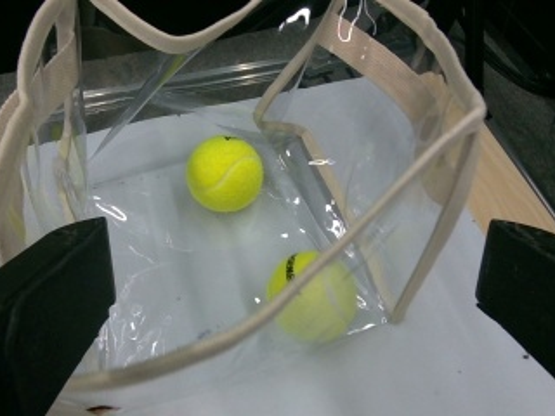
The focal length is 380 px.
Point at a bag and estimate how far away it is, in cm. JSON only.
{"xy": [354, 108], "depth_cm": 41.8}
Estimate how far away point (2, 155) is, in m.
0.132
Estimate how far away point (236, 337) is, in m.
0.102
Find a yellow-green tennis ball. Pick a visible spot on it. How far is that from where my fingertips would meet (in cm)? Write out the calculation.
Where the fingertips would meet: pixel (292, 229), depth ≈ 11.2 cm
Yellow-green tennis ball: pixel (224, 162), depth ≈ 32.7 cm
Forward = object depth − fingertip depth = 32.7 − 11.2 = 21.5 cm
Right of the fingertips ≈ -4.2 cm
Down from the fingertips ≈ -4.6 cm
Distance = √(forward² + right² + down²) = √(21.5² + (-4.2)² + (-4.6)²) = 22.4 cm
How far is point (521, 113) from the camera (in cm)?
128.3
